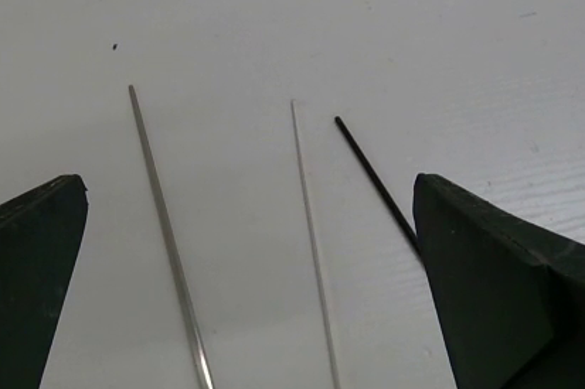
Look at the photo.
From the hand's current position, the thin silver rod @ column 203, row 372 is to the left.
